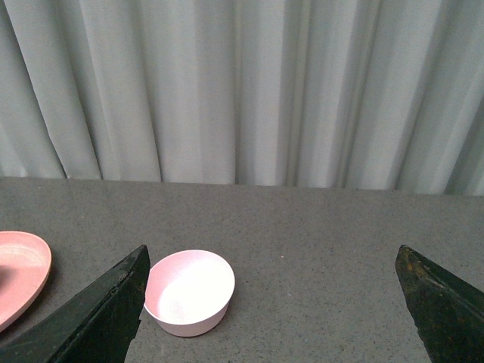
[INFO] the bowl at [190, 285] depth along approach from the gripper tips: 9.3 in
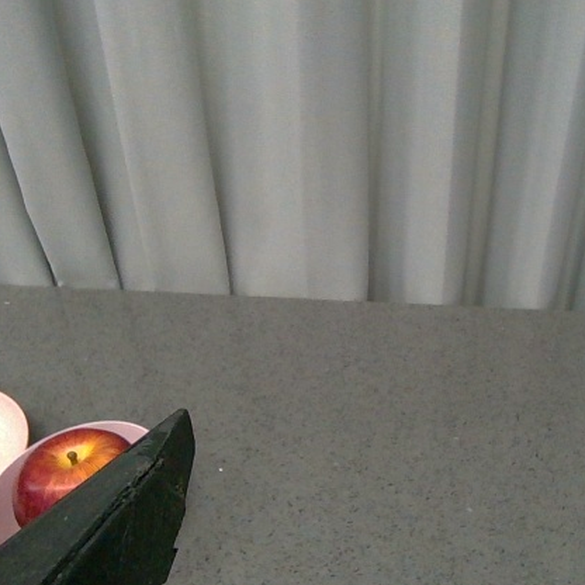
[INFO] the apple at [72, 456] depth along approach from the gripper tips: 7.7 in
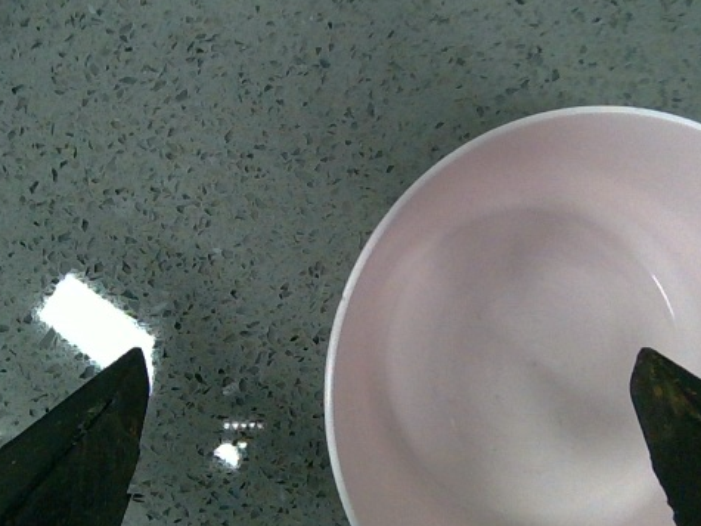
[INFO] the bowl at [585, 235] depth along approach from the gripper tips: 2.3 in
